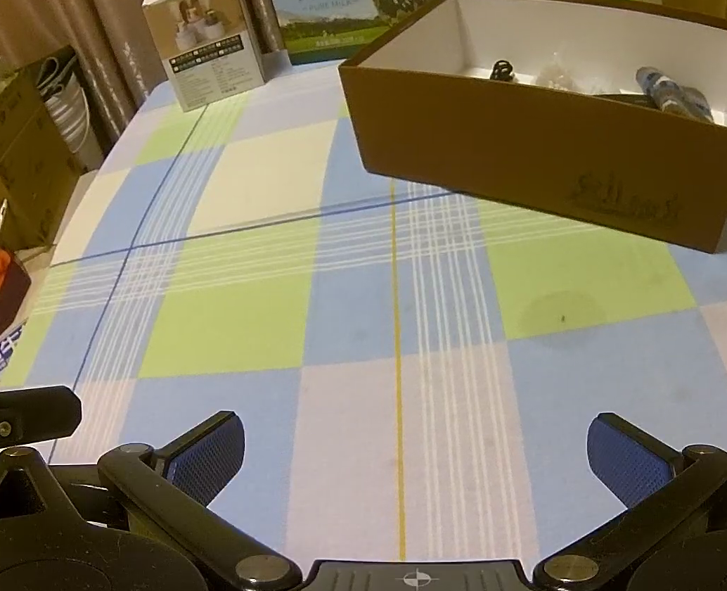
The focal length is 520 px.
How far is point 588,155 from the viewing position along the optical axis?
36.3 cm

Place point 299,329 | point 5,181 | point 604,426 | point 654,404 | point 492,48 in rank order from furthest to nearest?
point 5,181 > point 492,48 > point 299,329 > point 654,404 > point 604,426

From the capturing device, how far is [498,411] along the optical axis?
1.048 feet

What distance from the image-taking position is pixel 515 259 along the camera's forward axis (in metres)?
0.41

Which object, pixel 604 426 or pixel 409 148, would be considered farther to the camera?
pixel 409 148

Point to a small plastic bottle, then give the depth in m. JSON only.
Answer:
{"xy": [671, 89], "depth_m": 0.407}

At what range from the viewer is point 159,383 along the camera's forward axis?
0.40 meters

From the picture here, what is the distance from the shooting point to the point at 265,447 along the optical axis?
13.41 inches

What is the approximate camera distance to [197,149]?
0.64 m

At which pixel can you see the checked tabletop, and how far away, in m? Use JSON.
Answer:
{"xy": [348, 339], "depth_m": 0.389}

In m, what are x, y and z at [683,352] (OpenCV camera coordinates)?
(0.215, 0.040, 0.309)

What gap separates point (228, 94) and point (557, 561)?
30.79 inches

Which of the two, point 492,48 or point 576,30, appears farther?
point 492,48

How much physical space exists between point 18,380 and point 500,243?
47.7 cm

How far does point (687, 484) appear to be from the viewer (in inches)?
2.75

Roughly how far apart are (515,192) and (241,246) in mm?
256

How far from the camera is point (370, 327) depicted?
1.283 ft

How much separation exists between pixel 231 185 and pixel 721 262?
0.49 meters

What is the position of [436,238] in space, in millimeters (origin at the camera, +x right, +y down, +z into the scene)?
(61, -48, 441)
